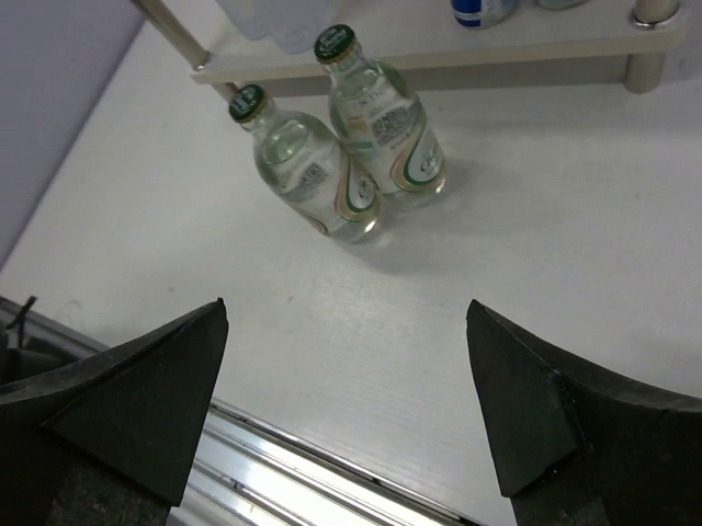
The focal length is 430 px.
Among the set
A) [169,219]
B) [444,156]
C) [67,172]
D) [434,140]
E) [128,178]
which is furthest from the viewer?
[67,172]

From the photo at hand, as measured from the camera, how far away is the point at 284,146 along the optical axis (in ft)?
0.967

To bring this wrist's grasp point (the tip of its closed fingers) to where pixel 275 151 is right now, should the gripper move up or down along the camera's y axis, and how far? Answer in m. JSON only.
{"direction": "up", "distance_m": 0.094}

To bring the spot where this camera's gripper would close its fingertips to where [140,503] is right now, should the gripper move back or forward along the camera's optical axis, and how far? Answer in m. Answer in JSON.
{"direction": "back", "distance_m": 0.056}

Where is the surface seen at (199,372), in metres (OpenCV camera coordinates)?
(-0.047, 0.032, 0.125)

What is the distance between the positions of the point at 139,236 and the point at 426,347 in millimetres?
406

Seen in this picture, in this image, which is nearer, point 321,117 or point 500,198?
point 500,198

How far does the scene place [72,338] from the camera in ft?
1.708

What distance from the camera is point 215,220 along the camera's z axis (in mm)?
496

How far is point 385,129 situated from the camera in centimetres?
29.6

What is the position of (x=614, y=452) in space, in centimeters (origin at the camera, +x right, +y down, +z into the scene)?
(3.6, 2.7, 6.1)

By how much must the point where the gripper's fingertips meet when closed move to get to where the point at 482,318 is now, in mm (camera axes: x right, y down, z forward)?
(42, -1, -20)

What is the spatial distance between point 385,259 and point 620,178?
0.194m

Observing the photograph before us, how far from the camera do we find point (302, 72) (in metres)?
0.445

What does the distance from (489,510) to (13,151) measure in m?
0.806

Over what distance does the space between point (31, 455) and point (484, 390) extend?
0.107 m

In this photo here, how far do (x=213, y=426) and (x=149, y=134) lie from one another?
0.454m

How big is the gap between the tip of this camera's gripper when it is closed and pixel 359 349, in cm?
21.7

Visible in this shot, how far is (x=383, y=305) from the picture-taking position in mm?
366

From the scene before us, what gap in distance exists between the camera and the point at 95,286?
1.789 feet

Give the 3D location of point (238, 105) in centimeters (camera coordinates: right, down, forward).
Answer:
(-7.7, -9.9, 27.3)

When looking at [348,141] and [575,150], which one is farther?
[575,150]

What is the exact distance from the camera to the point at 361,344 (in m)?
0.360

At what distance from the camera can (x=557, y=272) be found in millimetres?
317

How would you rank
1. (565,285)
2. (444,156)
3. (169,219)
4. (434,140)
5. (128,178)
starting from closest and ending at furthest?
(565,285) → (434,140) → (444,156) → (169,219) → (128,178)

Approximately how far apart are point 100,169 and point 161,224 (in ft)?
0.702
